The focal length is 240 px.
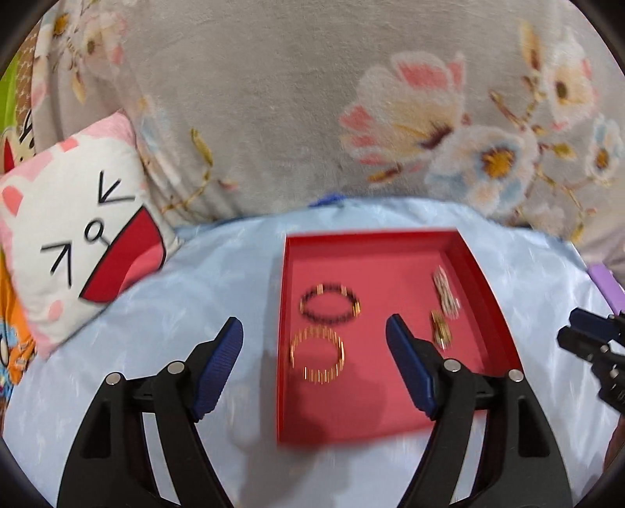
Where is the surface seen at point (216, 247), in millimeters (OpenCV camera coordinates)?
(-154, -11, 363)

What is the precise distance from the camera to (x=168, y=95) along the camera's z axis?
262mm

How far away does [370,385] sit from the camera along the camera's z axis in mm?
211

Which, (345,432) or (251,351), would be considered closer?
(345,432)

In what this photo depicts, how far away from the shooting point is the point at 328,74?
0.240m

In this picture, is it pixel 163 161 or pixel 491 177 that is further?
pixel 163 161

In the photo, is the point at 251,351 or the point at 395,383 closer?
the point at 395,383

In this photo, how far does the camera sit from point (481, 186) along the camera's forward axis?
1.055ft

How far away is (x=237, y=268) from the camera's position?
336 millimetres

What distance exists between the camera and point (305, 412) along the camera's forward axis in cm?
19.5

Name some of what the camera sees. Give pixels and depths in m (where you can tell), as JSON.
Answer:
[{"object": "cat-face cushion", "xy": [78, 235]}, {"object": "dark beaded bracelet", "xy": [330, 304]}, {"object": "gold bracelet", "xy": [317, 356]}, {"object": "red tray", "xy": [477, 275], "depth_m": 0.250}, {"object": "grey floral blanket", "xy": [313, 98], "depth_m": 0.269}]

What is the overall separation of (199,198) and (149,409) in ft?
1.375

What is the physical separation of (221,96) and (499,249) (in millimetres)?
491

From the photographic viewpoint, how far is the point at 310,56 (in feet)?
0.729

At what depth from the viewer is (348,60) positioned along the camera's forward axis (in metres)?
0.221

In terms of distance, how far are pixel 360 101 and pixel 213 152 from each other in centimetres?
23.7

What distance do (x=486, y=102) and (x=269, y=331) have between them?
422 mm

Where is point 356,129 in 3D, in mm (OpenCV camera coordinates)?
(61, -172, 296)
